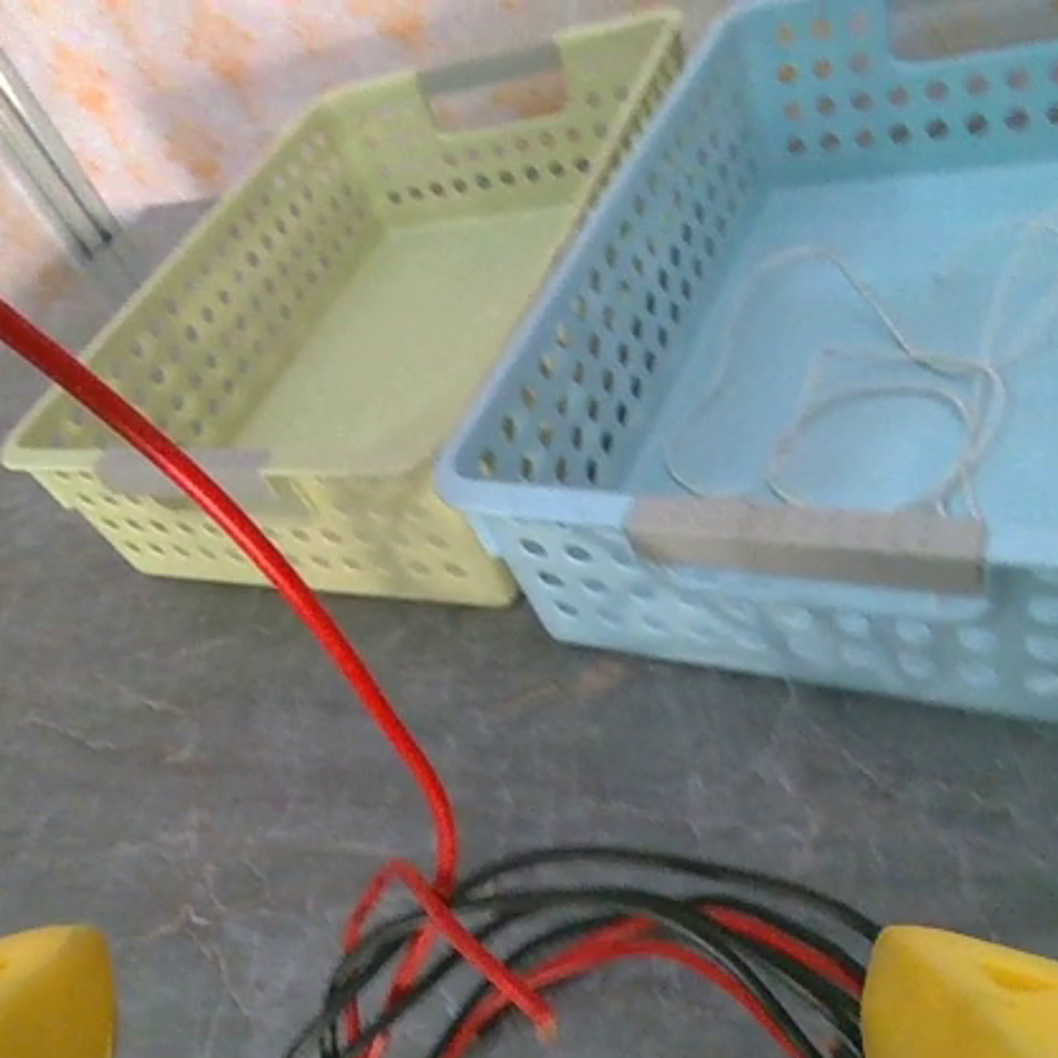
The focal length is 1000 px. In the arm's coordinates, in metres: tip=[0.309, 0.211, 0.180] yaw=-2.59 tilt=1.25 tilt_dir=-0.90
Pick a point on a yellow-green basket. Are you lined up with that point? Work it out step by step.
Yellow-green basket: pixel (351, 531)
Where the gripper would land if lowered straight down: below the picture
Gap right in the picture ≈ -0.092 m
Gap up in the picture ≈ 0.216 m
Picture right, in the arm's axes = (cos(yaw), sin(yaw)) = (cos(-2.59), sin(-2.59)) = (-0.852, -0.524)
Picture up, in the arm's axes = (-sin(yaw), cos(yaw)) = (0.524, -0.852)
Move = gap right × picture right + gap up × picture up = -0.092 × (-0.852, -0.524) + 0.216 × (0.524, -0.852) = (0.192, -0.136) m
Goal = tip + move = (0.309, 0.211) + (0.192, -0.136) = (0.501, 0.075) m
Length of the move = √(0.192² + (-0.136)²) = 0.235 m
Lined up (within 0.02 m)? 0.235 ≥ 0.02, so no
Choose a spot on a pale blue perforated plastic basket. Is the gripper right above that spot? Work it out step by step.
Pale blue perforated plastic basket: pixel (858, 622)
Where the gripper would land if lowered straight down: below the picture
Gap right in the picture ≈ 0.055 m
Gap up in the picture ≈ 0.131 m
Picture right, in the arm's axes = (cos(yaw), sin(yaw)) = (cos(-2.59), sin(-2.59)) = (-0.852, -0.524)
Picture up, in the arm's axes = (-sin(yaw), cos(yaw)) = (0.524, -0.852)
Move = gap right × picture right + gap up × picture up = 0.055 × (-0.852, -0.524) + 0.131 × (0.524, -0.852) = (0.022, -0.140) m
Goal = tip + move = (0.309, 0.211) + (0.022, -0.140) = (0.331, 0.071) m
Length of the move = √(0.022² + (-0.140)²) = 0.142 m
Lined up (within 0.02 m)? 0.142 ≥ 0.02, so no
